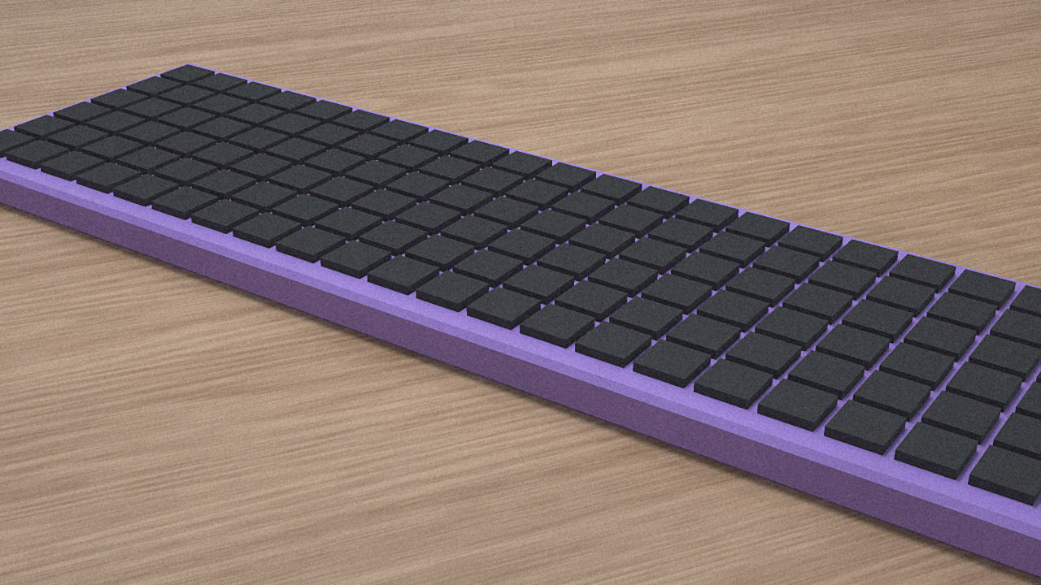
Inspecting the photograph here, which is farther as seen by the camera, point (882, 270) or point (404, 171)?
point (404, 171)

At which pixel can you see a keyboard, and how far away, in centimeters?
(580,292), 43.7 centimeters

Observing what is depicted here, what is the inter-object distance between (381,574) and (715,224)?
0.192m

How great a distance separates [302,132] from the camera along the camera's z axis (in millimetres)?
554

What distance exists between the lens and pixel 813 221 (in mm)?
525

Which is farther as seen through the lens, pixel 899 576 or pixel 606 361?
pixel 606 361

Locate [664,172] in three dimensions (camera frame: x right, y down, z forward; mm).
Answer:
(57, -47, 564)

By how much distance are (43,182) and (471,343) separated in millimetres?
190

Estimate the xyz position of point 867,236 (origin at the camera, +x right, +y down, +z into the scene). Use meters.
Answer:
(0.124, -0.020, 0.515)

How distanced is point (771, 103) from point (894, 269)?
0.198 m

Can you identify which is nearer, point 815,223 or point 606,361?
point 606,361

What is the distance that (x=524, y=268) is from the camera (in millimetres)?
450

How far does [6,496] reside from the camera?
0.369m

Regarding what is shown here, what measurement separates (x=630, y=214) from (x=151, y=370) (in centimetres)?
16.7

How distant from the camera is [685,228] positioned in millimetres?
478

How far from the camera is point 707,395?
0.389 meters

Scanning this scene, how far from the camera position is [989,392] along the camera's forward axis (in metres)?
0.388

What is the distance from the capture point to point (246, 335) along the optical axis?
1.458 feet
